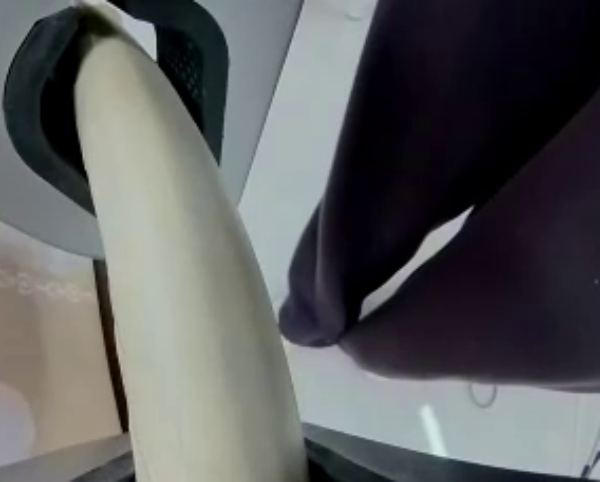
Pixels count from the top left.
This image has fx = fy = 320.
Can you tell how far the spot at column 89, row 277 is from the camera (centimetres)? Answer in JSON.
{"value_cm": 32.6}

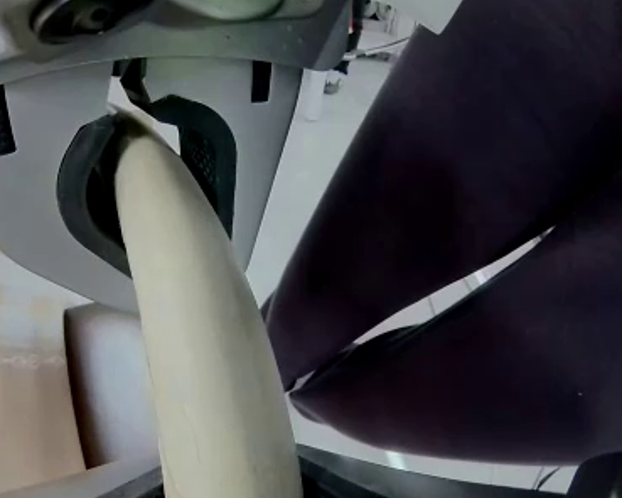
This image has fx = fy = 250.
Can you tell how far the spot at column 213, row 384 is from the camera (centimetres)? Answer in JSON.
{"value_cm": 4.9}

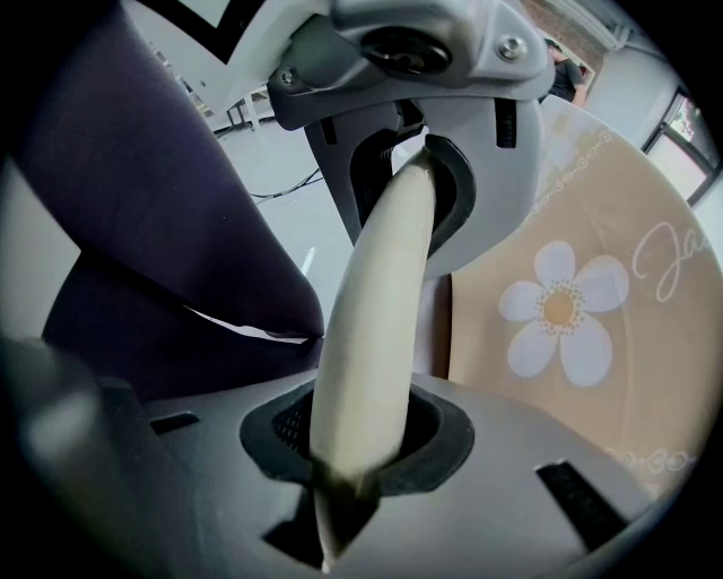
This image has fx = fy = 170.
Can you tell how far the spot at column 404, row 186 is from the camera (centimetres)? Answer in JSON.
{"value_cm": 7.7}

